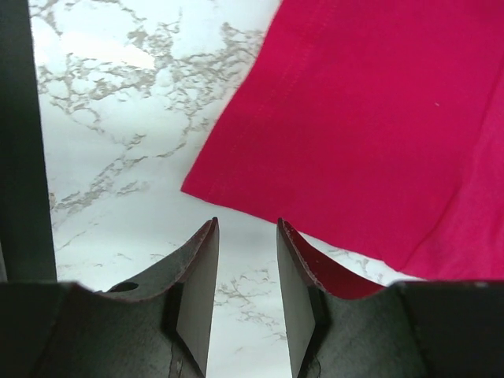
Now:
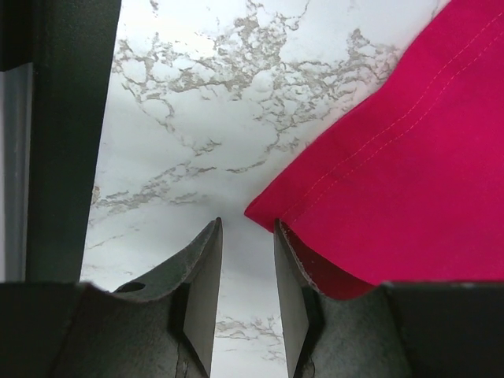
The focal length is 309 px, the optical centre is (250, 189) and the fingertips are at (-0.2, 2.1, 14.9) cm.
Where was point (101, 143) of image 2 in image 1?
[46, 154]
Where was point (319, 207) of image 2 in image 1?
[242, 172]
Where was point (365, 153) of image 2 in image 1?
[261, 119]
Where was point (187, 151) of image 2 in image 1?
[120, 147]
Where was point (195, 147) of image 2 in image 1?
[125, 142]
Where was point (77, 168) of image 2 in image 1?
[30, 180]
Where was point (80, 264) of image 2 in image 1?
[54, 265]
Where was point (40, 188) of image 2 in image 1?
[2, 204]
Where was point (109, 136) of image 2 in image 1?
[50, 147]
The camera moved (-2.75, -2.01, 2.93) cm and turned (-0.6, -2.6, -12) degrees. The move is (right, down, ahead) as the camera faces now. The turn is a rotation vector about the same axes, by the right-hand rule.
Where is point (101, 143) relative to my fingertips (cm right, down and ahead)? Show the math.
Same point in image 1: (46, 154)
Lens distortion: small
Without the rotation = (46, 154) rotated by (0.6, 2.6, 12) degrees = (77, 113)
Disparity in y = 113 − 143 = -30 px
Pixels from centre = 113 − 189 = -76 px
Depth = (focal length × move down − pixels from centre × move ahead) ÷ disparity = (309 × (-2.01) − (-76) × 2.93) ÷ (-30) = (-621.09 − (-222.68)) ÷ (-30) = -398.41 ÷ (-30) = 13.3 cm
Right of the camera = (x − centre x) × depth ÷ focal length = (101 − 250) × 13.3 ÷ 309 = -6.4 cm
Down from the camera = (y − centre y) × depth ÷ focal length = (143 − 189) × 13.3 ÷ 309 = -2.0 cm
Offset = (right, down, depth) − fingertips = (-6.4, -2.0, 13.3) − (-0.2, 2.1, 14.9) = (-6.2, -4.1, -1.6) cm
Between the fingers? no
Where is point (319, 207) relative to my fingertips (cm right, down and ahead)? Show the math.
Same point in image 1: (242, 172)
Lens distortion: small
Without the rotation = (242, 172) rotated by (0.6, 2.6, 12) degrees = (260, 169)
Disparity in x = 260 − 319 = -59 px
Pixels from centre = 260 − 250 = 10 px
Depth = (focal length × move right − pixels from centre × move ahead) ÷ disparity = (309 × (-2.75) − 10 × 2.93) ÷ (-59) = (-849.75 − 29.3) ÷ (-59) = -879.05 ÷ (-59) = 14.9 cm
Right of the camera = (x − centre x) × depth ÷ focal length = (319 − 250) × 14.9 ÷ 309 = 3.3 cm
Down from the camera = (y − centre y) × depth ÷ focal length = (207 − 189) × 14.9 ÷ 309 = 0.9 cm
Offset = (right, down, depth) − fingertips = (3.3, 0.9, 14.9) − (-0.2, 2.1, 14.9) = (3.5, -1.2, 0.0) cm
Between the fingers? maybe
